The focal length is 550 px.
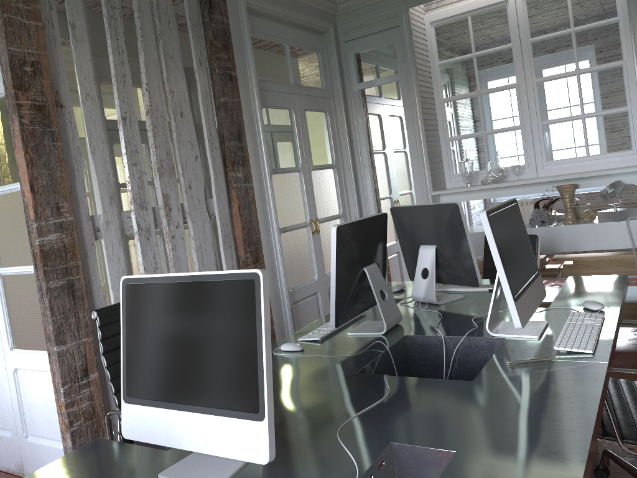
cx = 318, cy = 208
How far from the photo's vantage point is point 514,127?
4329 mm

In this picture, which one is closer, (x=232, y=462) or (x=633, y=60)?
(x=232, y=462)

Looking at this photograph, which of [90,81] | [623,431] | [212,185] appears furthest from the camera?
[212,185]

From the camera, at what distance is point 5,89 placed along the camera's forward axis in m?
2.28

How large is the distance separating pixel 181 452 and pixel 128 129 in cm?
179

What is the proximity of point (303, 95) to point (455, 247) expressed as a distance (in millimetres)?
2057

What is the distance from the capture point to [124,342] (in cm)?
145

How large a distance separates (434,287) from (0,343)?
2.38 m

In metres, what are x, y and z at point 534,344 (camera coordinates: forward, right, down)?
(1.90, 0.75, 0.47)

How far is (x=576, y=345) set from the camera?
179 cm

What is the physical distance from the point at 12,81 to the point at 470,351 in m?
2.12

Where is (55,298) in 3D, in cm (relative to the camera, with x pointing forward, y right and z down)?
(232, -111, 38)

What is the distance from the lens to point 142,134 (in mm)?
4777

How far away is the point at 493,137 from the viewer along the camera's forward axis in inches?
175

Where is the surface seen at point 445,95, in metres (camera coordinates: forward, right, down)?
(4.61, 1.06, -0.94)

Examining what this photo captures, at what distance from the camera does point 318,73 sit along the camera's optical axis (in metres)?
4.46

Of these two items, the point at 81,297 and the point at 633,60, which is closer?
the point at 81,297

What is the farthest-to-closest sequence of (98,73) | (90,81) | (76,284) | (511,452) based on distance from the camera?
(98,73)
(90,81)
(76,284)
(511,452)

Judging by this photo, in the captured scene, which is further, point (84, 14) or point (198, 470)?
point (84, 14)

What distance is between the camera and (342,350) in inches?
84.4

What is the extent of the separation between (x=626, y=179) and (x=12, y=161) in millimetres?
3856

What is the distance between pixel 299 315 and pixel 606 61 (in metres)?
2.86

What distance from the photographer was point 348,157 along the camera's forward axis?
4.59 meters
